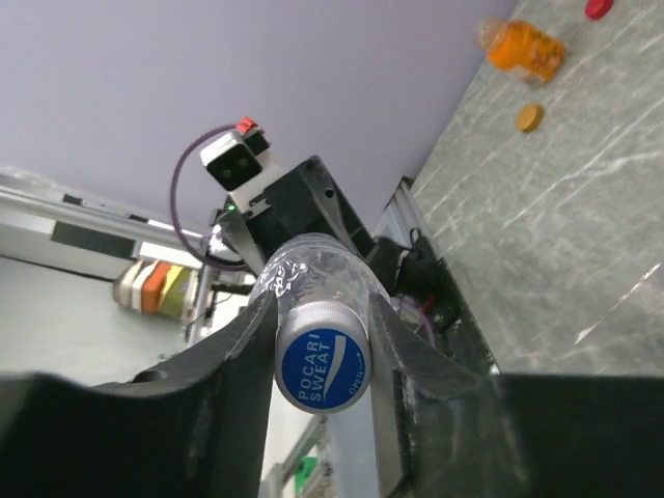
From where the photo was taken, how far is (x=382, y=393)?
9.2 centimetres

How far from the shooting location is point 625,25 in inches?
18.35

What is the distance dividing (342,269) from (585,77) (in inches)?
19.74

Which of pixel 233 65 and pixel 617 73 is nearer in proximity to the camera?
pixel 617 73

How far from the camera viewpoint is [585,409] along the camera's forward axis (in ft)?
0.102

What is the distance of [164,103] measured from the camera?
2.450 ft

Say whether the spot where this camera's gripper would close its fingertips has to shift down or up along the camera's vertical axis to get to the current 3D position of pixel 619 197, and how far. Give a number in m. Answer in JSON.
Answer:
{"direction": "up", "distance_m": 0.069}

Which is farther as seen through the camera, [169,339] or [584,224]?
[169,339]

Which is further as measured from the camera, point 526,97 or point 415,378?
point 526,97

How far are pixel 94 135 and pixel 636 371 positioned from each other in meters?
0.898

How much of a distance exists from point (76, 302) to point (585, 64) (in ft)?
10.536

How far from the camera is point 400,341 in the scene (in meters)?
0.092

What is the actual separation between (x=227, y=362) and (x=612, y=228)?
0.451m

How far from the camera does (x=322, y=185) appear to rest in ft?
1.148

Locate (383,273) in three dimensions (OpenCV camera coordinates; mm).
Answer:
(66, 40, 618)

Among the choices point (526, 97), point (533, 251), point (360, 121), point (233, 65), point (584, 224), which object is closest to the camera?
point (584, 224)

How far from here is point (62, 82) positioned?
70.9 centimetres

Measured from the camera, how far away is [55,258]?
285.4cm

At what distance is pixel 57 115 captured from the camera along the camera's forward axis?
74.1 centimetres

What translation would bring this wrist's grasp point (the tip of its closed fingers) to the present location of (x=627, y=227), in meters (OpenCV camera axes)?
(0.290, -0.037, 0.250)

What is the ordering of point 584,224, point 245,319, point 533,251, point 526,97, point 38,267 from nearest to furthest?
1. point 245,319
2. point 584,224
3. point 533,251
4. point 526,97
5. point 38,267

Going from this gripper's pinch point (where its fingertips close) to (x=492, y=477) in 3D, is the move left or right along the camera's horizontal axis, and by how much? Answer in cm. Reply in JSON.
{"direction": "right", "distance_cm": 1.8}

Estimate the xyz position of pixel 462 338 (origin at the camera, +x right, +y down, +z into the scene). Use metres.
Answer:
(0.176, 0.132, 0.585)

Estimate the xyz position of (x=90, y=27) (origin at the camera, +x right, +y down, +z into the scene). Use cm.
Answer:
(-41.0, -36.2, 66.5)

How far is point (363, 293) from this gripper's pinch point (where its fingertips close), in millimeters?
16

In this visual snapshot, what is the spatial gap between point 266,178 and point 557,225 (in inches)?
13.54

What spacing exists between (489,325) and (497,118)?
0.329m
